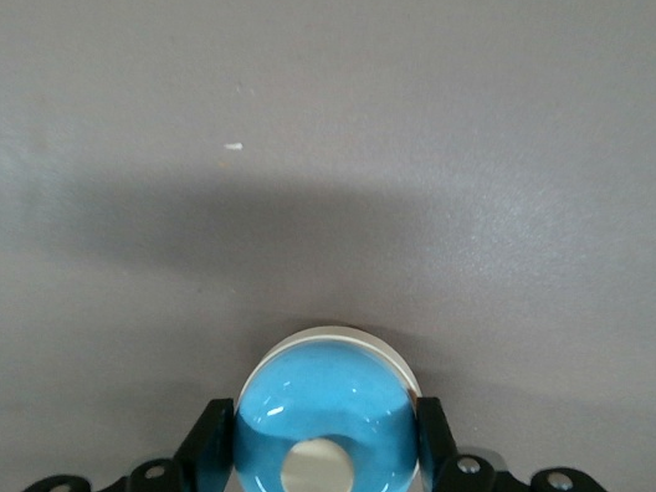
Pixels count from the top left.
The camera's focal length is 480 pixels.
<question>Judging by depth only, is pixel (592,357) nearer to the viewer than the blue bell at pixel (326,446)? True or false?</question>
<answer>false</answer>
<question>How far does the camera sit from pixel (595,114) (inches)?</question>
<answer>around 6.6in</answer>
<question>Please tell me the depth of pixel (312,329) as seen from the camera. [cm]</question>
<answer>around 16.8cm</answer>
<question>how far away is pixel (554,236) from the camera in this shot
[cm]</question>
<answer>around 17.1cm</answer>
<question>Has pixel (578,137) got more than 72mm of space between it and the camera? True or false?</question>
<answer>true</answer>
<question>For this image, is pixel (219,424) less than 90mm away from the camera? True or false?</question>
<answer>false</answer>
